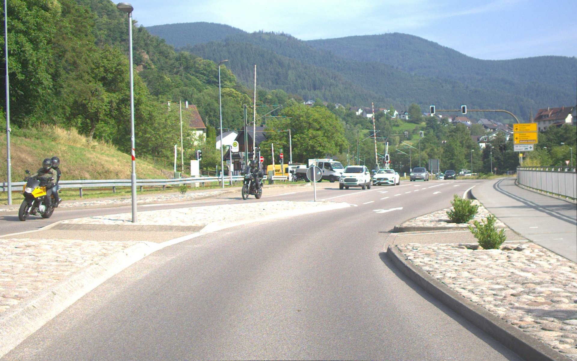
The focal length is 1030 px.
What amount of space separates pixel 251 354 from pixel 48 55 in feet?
212

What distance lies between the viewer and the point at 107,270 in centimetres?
1413

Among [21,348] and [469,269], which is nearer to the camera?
[21,348]

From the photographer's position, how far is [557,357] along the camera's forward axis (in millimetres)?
7439

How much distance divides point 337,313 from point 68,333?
9.67 ft

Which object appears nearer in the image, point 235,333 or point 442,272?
point 235,333

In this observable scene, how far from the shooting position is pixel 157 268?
53.8 ft

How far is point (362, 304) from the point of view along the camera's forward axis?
1159cm

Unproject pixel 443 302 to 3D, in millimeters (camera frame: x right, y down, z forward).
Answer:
(1766, 1400, 11588)

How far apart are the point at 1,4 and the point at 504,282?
61.8 meters

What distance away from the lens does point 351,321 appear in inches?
402

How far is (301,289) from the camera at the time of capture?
43.8ft

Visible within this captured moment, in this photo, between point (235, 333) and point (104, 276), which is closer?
point (235, 333)

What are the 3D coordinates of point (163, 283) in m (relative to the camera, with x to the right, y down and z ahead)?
(-1.67, 1.43, 13.95)

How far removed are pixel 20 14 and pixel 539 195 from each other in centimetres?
3614

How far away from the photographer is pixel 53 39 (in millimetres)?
69861

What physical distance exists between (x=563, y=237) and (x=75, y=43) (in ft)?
188

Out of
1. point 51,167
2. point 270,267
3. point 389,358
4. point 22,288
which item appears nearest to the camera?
point 389,358

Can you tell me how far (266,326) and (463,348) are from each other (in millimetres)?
2044

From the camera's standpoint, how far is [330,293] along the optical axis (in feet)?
41.9

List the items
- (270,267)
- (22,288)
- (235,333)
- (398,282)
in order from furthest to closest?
(270,267) → (398,282) → (22,288) → (235,333)

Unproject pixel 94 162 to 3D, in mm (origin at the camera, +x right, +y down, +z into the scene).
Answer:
(-14293, -1062, 76466)

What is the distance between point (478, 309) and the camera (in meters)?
10.1
